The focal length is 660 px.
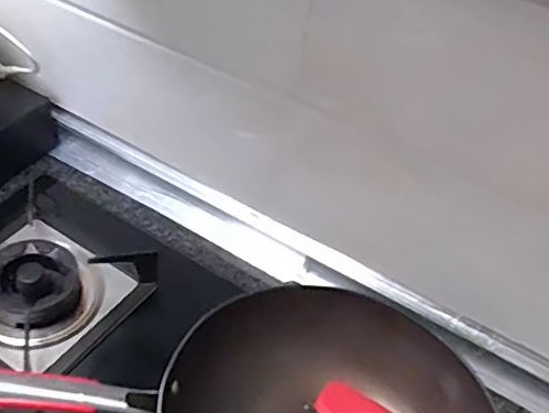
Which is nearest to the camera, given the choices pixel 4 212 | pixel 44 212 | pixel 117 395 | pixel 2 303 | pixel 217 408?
pixel 117 395

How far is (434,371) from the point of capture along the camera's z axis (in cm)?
67.7

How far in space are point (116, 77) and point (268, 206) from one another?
30.2cm

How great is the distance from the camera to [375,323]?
2.250 feet

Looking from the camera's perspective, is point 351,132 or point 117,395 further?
point 351,132

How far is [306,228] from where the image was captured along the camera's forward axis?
1.033 m

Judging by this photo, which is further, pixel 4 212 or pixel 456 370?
pixel 4 212

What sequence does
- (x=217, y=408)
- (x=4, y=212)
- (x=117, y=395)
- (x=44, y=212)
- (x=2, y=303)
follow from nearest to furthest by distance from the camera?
1. (x=117, y=395)
2. (x=217, y=408)
3. (x=2, y=303)
4. (x=4, y=212)
5. (x=44, y=212)

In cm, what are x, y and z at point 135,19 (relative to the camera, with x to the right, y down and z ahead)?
(-20.2, -26.9, 97.2)

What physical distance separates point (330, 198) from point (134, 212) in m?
0.297

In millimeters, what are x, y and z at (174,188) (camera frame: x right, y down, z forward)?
(-154, -27, 1012)

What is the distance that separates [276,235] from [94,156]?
32.4 cm

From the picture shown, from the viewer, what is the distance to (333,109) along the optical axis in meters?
0.994

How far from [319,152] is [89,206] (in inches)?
14.26

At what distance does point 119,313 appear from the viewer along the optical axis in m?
0.812

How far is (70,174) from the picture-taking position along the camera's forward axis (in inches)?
38.95

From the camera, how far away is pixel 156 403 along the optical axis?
1.847ft

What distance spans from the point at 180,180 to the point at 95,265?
0.257m

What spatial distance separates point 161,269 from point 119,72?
1.088 feet

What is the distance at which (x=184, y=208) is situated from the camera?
0.973 meters

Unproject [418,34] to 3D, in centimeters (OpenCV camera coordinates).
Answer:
(19.0, -22.9, 96.0)

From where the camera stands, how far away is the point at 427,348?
2.234 ft

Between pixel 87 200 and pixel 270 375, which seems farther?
pixel 87 200
